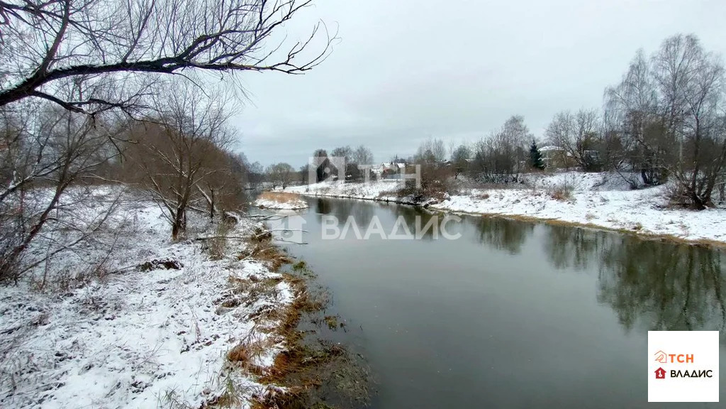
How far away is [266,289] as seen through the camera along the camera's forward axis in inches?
300

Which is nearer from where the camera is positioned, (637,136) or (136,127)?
(136,127)

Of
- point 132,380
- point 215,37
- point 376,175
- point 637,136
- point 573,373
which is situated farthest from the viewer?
point 376,175

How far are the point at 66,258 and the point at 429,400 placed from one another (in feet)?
24.4

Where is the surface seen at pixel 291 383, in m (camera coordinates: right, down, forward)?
(-1.01, 2.52, 4.72)

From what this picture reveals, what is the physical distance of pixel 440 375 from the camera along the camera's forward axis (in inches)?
195

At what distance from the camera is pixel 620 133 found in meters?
24.0

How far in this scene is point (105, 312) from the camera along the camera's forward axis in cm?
542

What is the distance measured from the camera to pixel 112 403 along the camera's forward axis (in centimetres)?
367

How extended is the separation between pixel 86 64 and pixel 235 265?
22.7 ft

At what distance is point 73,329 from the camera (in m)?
4.77

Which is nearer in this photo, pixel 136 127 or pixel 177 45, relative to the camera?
pixel 177 45

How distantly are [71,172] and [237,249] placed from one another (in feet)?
17.5

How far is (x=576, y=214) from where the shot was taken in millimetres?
17656

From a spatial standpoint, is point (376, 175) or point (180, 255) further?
point (376, 175)

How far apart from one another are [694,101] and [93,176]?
2235 centimetres

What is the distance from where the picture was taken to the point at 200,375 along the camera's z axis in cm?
434

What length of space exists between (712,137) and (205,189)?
22.3 m

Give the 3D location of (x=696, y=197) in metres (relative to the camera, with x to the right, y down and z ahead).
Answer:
(14.75, -0.33, 14.74)

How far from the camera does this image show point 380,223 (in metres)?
20.3

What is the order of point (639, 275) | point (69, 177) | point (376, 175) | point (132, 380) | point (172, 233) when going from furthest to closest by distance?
point (376, 175) → point (172, 233) → point (639, 275) → point (69, 177) → point (132, 380)

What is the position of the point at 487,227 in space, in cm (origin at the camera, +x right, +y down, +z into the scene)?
(658, 122, 1764)

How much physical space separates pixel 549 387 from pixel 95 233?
8348 mm
